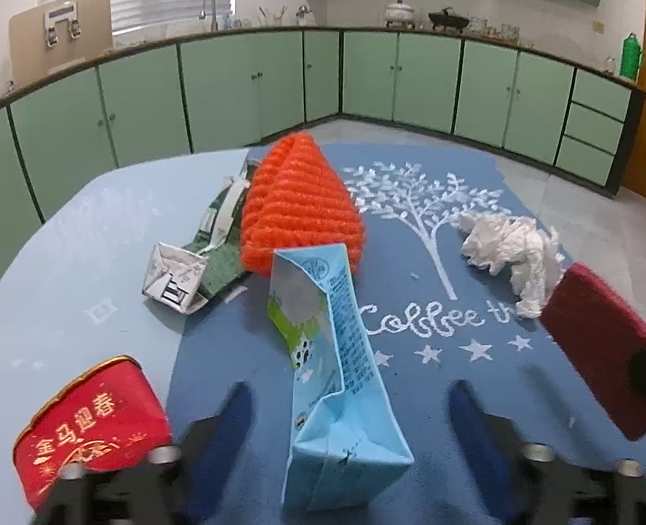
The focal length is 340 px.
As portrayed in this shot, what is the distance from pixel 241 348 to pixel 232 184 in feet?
0.449

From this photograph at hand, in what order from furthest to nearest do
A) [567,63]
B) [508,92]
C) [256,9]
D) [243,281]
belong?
[256,9] > [508,92] > [567,63] > [243,281]

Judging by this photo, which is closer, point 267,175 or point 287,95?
point 267,175

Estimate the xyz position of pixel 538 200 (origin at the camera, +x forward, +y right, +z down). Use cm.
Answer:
(142.6, 105.2, -33.3)

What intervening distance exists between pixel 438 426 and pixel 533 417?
5.1cm

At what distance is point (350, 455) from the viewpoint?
0.085m

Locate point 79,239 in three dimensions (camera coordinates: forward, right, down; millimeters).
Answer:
(286, -252, -30)

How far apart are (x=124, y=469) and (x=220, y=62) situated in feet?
6.341

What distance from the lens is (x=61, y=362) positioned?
0.167 meters

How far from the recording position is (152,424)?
0.120 metres

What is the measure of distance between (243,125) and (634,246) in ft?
7.222

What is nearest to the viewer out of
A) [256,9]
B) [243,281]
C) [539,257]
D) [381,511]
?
[381,511]

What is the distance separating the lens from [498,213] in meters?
0.288

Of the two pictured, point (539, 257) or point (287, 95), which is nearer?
point (539, 257)

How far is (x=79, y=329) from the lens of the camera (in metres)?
0.191

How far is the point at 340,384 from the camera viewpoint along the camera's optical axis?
113 mm

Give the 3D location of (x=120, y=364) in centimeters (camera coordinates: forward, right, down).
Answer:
(13.7, -9.8, 4.6)

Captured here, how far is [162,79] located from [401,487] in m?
1.774

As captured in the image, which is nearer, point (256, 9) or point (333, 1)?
point (256, 9)

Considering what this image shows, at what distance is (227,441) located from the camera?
0.291 ft

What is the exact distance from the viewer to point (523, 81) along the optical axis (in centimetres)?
157.7

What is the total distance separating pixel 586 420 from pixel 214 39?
1.961m

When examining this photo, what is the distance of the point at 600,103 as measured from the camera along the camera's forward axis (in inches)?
51.75
